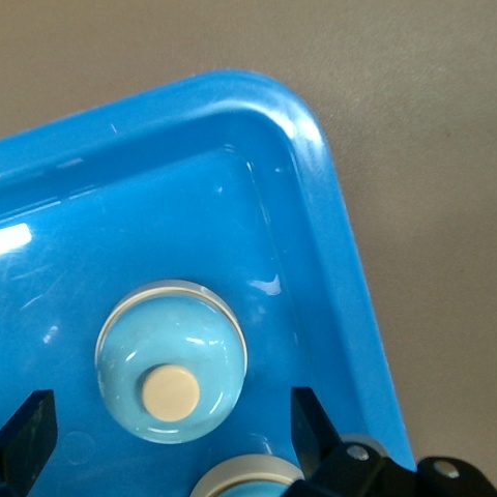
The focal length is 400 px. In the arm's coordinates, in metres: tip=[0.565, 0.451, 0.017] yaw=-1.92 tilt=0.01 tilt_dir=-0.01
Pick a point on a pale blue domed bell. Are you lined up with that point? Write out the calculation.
Pale blue domed bell: pixel (170, 375)
Where the gripper would land: (172, 395)
Gap right in the image ≈ 0.000 m
Gap up in the image ≈ 0.019 m
Image right, in the arm's axes = (cos(yaw), sin(yaw)) = (cos(-1.92), sin(-1.92)) = (-0.342, -0.940)
Image up, in the arm's axes = (-sin(yaw), cos(yaw)) = (0.940, -0.342)
Move = gap right · image right + gap up · image up = 0.000 · (-0.342, -0.940) + 0.019 · (0.940, -0.342) = (0.018, -0.006) m
New position = tip + move = (0.565, 0.451) + (0.018, -0.006) = (0.583, 0.445) m
Length of the move = √(0.018² + (-0.006)²) = 0.019 m
Lined up (within 0.02 m)? 0.019 < 0.02, so yes
